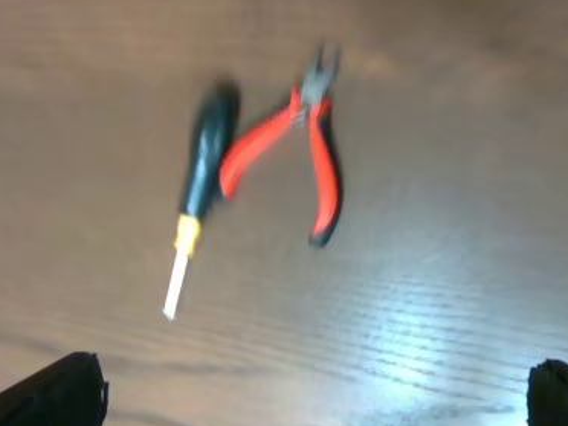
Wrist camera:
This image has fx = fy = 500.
[request] left/right distance from the fingertips to the screwdriver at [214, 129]
Give it in mm.
[reply] Left by 59 millimetres
[request] How far forward is the screwdriver, measured from the fingertips along where the gripper points, in mm?
[reply] Roughly 202 millimetres
